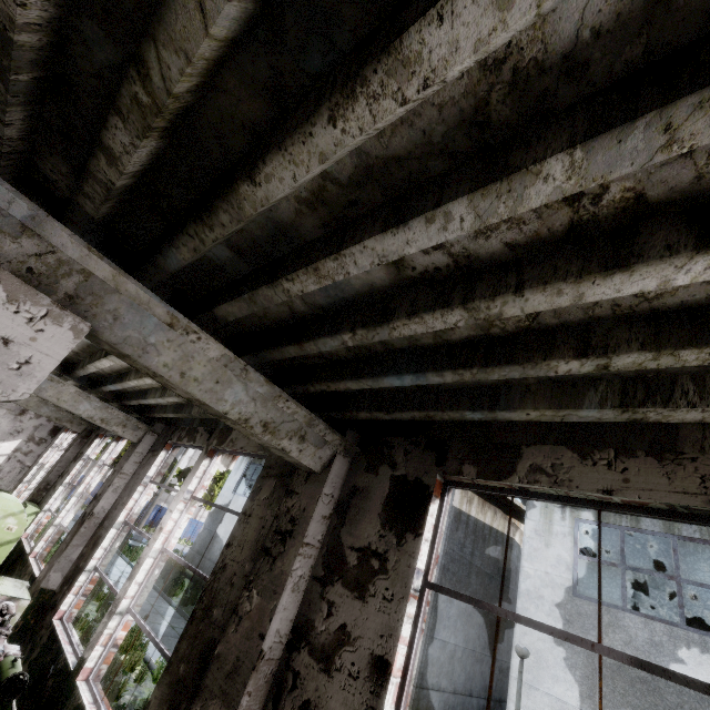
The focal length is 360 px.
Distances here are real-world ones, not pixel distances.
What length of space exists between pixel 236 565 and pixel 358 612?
1.78m

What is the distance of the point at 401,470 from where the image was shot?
334cm

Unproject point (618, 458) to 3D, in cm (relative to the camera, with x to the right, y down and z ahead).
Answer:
(173, 68, 234)

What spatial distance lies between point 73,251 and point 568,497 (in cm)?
365

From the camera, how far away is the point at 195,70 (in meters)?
1.33

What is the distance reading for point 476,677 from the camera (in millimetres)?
13164

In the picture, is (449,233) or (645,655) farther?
(645,655)

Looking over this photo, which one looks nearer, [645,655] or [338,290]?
[338,290]

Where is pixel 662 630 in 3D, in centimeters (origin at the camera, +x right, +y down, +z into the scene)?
(726, 650, 837)

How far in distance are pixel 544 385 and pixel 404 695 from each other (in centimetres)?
227

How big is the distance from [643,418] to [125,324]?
3313 mm

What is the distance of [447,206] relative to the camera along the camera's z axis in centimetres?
139

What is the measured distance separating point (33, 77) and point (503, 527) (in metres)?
19.2

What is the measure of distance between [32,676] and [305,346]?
22.2 ft

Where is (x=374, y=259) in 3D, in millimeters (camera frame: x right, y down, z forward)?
(95, -470, 1739)

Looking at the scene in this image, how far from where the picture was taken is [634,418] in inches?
80.9

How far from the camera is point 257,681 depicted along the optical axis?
2785 millimetres

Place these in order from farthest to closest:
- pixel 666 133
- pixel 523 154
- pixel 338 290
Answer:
pixel 338 290 → pixel 523 154 → pixel 666 133

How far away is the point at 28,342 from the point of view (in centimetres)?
202

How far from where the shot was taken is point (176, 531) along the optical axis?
5.46m

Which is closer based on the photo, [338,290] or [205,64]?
[205,64]

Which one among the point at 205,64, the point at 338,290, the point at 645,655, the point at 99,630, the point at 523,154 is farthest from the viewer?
the point at 645,655

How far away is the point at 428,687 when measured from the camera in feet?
36.4
